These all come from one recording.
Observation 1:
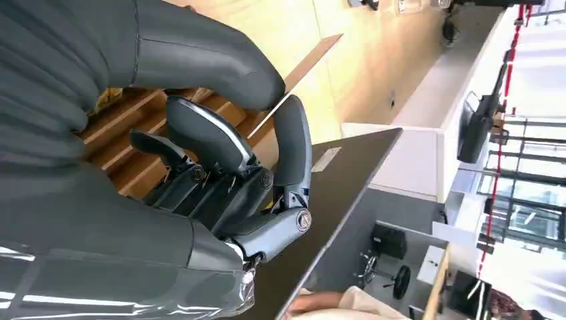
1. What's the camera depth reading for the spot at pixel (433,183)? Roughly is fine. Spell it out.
seventy centimetres
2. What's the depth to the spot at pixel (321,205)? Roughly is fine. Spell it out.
thirty-six centimetres
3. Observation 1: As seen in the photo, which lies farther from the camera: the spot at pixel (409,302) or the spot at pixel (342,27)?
the spot at pixel (409,302)
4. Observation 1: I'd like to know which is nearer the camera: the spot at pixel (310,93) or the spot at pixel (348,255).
the spot at pixel (310,93)
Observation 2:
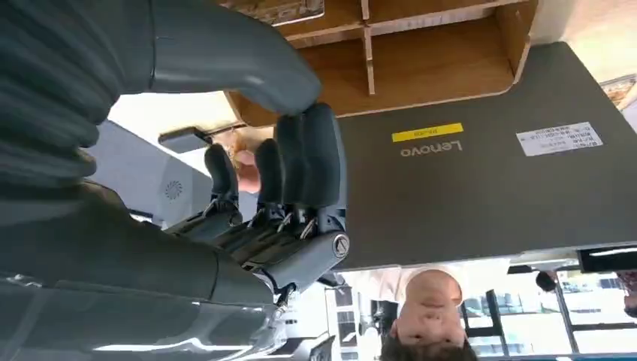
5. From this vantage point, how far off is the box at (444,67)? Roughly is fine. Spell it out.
twenty-three centimetres
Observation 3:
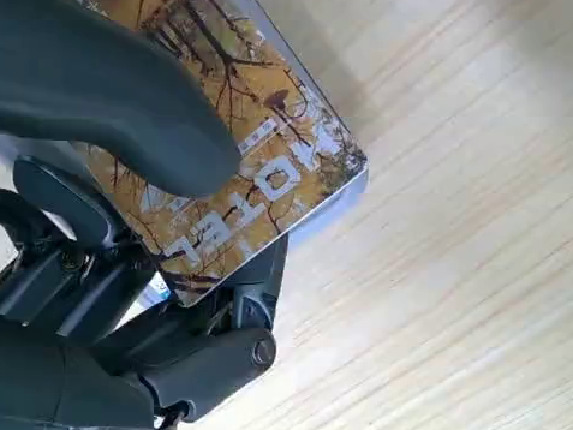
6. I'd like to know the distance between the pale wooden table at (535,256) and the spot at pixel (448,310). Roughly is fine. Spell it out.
four centimetres
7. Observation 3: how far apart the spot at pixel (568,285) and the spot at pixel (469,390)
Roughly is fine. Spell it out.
six centimetres
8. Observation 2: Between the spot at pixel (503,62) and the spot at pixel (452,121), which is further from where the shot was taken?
the spot at pixel (452,121)
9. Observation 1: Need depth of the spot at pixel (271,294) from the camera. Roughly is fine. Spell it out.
twenty-seven centimetres
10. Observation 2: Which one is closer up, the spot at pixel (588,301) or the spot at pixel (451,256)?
the spot at pixel (451,256)
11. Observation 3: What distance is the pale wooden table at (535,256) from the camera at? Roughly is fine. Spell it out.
twenty-one centimetres
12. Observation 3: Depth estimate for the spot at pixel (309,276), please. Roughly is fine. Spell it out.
twenty-one centimetres
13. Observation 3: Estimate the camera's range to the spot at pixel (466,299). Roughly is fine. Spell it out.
twenty-two centimetres
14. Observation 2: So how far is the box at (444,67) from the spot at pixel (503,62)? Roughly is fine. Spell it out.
four centimetres
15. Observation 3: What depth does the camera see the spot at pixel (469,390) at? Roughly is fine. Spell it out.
twenty-four centimetres
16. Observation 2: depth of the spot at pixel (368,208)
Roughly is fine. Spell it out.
thirty-two centimetres
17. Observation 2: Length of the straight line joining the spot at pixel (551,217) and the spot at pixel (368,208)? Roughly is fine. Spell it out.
fifteen centimetres
